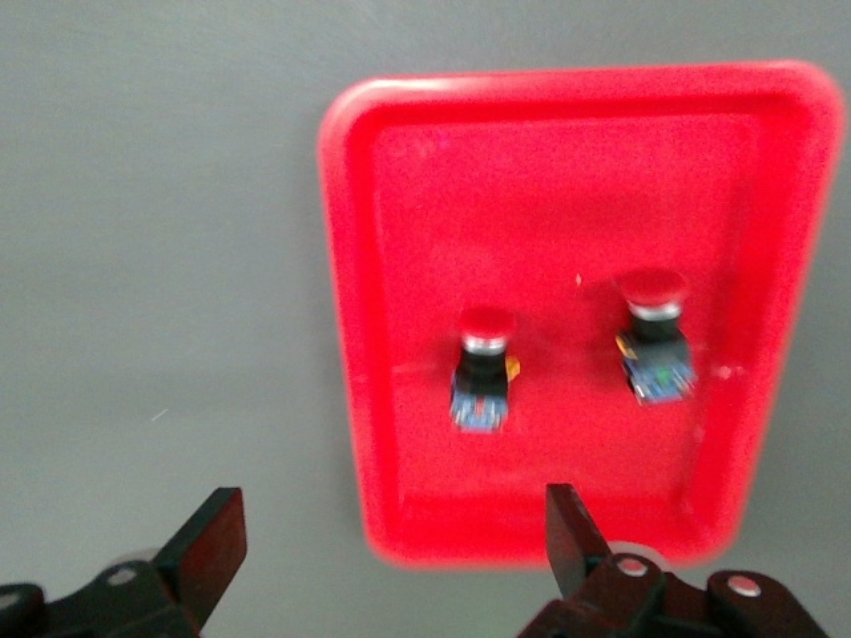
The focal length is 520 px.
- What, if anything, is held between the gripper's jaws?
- The gripper's jaws are open and hold nothing.
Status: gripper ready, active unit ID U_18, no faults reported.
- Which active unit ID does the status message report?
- The status message reports the active unit ID as U_18.
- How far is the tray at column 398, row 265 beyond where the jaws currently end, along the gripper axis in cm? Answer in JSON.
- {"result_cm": 16.6}
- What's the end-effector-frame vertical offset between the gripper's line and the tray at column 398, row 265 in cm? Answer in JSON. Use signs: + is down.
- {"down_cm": -8.5}
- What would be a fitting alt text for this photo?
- Two push-button switches lie in a shallow tray on a plain surface, with an open black gripper at the bottom edge.
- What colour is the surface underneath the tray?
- The surface underneath the tray is grey.
